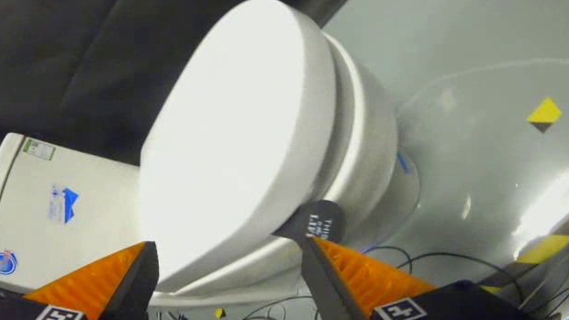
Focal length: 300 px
Range to the white tank in cm? Just the number.

37.8

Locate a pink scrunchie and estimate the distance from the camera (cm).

pink scrunchie not visible

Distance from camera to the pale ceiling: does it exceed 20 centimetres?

not in this picture

